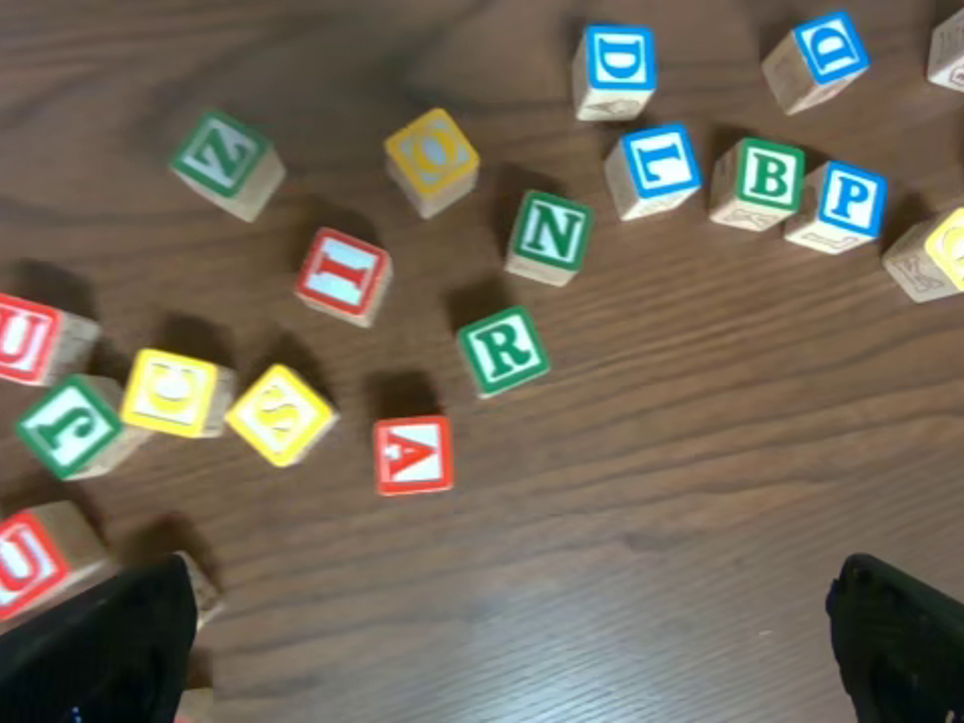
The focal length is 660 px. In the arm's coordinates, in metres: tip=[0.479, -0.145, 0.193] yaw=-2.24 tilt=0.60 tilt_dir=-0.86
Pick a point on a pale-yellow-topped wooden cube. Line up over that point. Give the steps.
Pale-yellow-topped wooden cube: at (432, 159)
Spot straight below the gripper: (444, 496)
Error right in the picture ~ -0.010 m
Error up in the picture ~ 0.140 m
Picture right, in the arm's axes = (cos(yaw), sin(yaw)) = (cos(-2.24), sin(-2.24)) = (-0.620, -0.784)
Picture up, in the arm's axes = (-sin(yaw), cos(yaw)) = (0.784, -0.620)
Move = error right * picture right + error up * picture up = -0.010 * (-0.620, -0.784) + 0.140 * (0.784, -0.620) = (0.116, -0.079) m
Target = tip + move = (0.479, -0.145) + (0.116, -0.079) = (0.595, -0.224) m
Length of the move = sqrt(0.116**2 + (-0.079)**2) = 0.140 m
Lined up already (within 0.02 m)? 0.140 >= 0.02, so no
